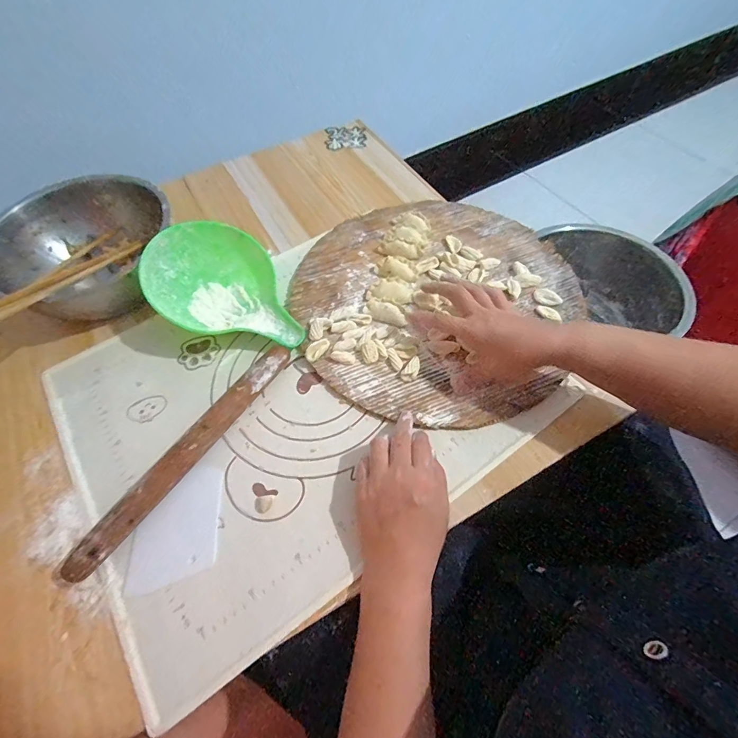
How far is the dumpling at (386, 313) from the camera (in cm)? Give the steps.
Edges: (366, 307), (406, 319)
Actual span ≈ 5.1 cm
Apparent span = √((406 − 366)² + (319 − 307)²) = 42 px
Focal length ≈ 390 px
Depth = focal length × actual span ÷ apparent span = 390 × 5.1 ÷ 42 = 47.4 cm
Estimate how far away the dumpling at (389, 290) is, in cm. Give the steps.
Edges: (370, 289), (412, 299)
Actual span ≈ 5.4 cm
Apparent span = √((412 − 370)² + (299 − 289)²) = 43 px
Depth = focal length × actual span ÷ apparent span = 390 × 5.4 ÷ 43 = 49.0 cm
